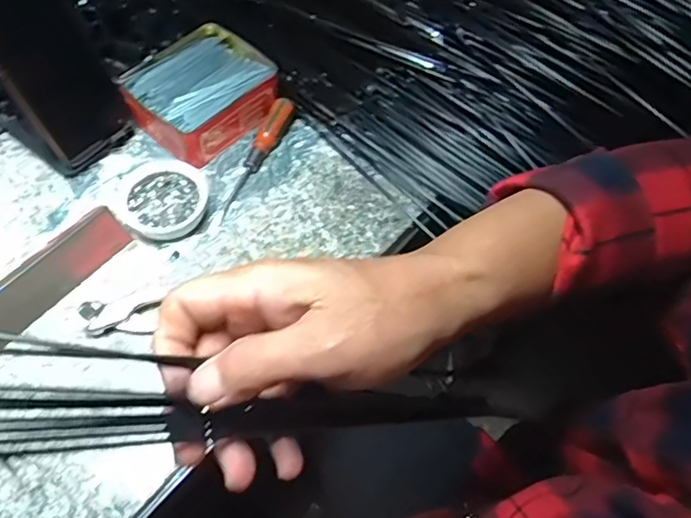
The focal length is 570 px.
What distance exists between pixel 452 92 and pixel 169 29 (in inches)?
11.65

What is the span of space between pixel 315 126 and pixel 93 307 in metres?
0.266

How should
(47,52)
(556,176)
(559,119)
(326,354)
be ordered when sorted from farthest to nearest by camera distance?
(559,119), (47,52), (556,176), (326,354)

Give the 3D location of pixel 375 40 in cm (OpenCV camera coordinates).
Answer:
(3.0, -21.8, 57.0)

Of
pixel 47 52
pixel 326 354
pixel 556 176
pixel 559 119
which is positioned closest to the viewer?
pixel 326 354

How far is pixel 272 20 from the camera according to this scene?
58.4 centimetres

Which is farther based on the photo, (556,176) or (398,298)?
(556,176)

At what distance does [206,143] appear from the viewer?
51.4cm

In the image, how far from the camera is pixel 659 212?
286 millimetres

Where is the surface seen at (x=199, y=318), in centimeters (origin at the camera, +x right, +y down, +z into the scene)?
(-5.9, 2.4, 22.7)

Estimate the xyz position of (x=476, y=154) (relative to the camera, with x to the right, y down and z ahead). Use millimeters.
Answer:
(120, -97, 535)

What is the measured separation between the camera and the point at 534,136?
20.86 inches

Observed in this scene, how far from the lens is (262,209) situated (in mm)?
507

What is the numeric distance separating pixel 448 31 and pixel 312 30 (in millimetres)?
135

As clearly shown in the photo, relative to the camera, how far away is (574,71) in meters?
0.525

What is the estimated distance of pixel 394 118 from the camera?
1.819 feet

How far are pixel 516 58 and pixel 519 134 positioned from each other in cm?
7.4

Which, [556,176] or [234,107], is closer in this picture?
[556,176]

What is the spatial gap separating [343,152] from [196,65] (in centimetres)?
16.6

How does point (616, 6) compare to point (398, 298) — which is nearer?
point (398, 298)

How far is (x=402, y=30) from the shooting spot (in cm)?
56.9

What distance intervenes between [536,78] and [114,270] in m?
0.415

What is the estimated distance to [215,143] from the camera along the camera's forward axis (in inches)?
20.59
